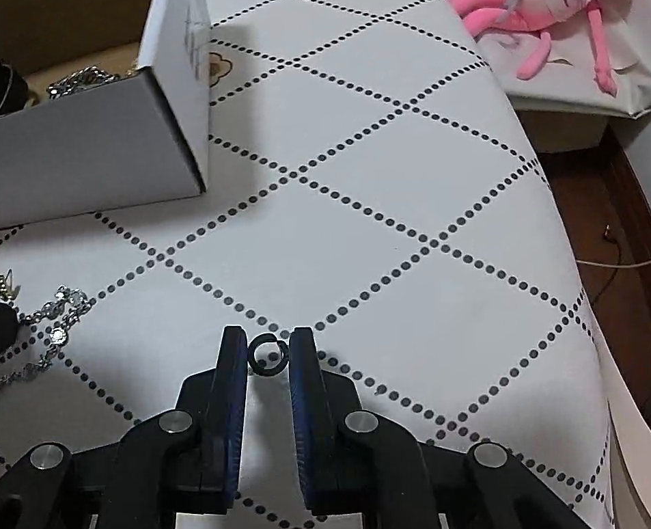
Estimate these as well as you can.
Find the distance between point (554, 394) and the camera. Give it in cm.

13.7 centimetres.

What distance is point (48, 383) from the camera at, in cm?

13.9 centimetres.

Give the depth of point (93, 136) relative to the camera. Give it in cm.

12.1 centimetres.

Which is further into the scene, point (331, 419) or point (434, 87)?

Point (434, 87).

